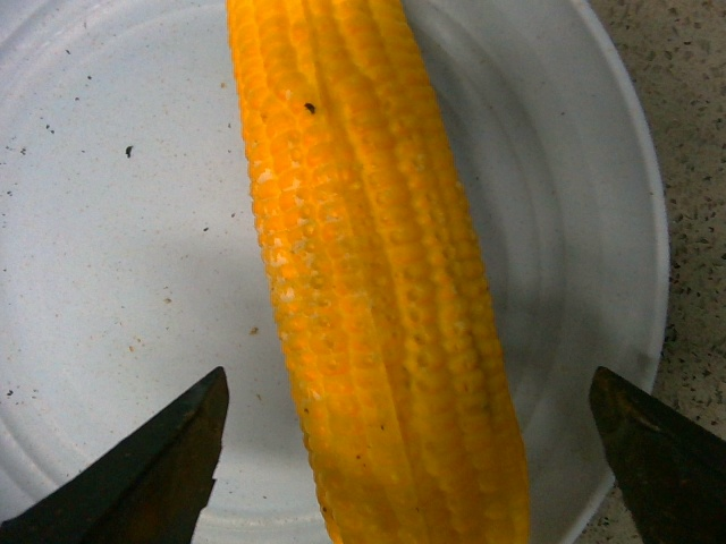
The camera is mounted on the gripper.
I need the approach-axis distance from the fingertips to the plate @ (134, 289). I need it in inches.
Answer:
1.6 in.
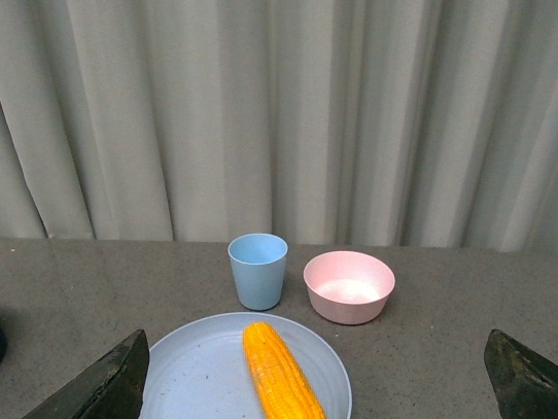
I need the approach-axis distance from the fingertips to the corn. I need it in inches.
Answer:
6.4 in.
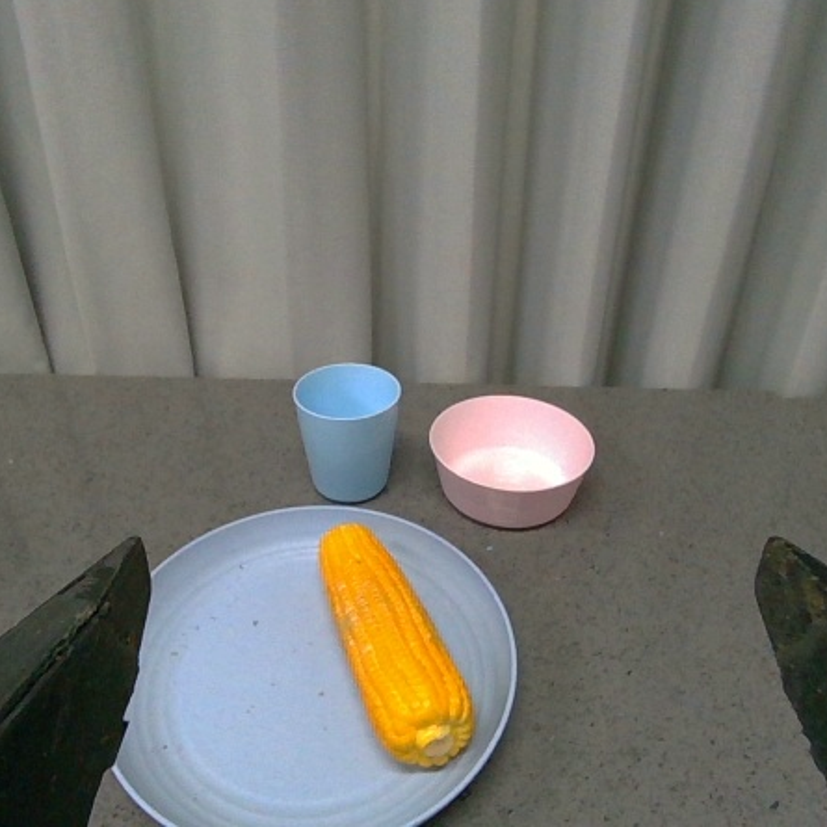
I need the approach-axis distance from the fingertips to the corn. I need it in inches.
Answer:
6.4 in.
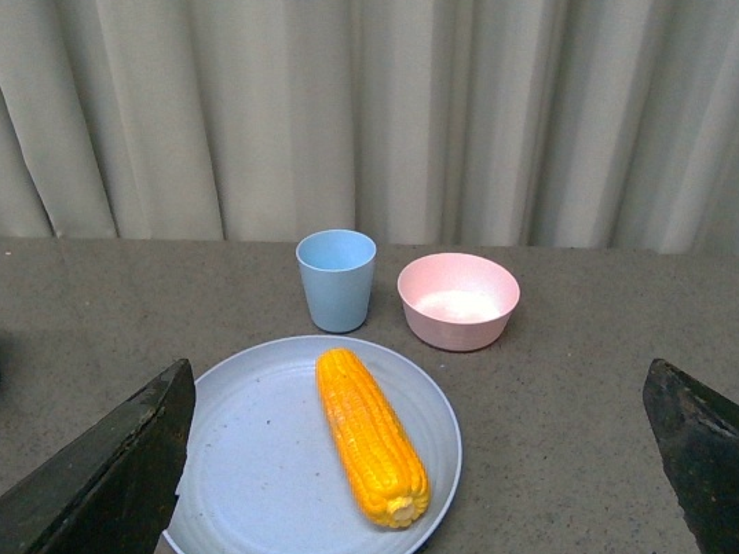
I need the approach-axis distance from the fingertips to the corn. I need it in inches.
Answer:
6.4 in.
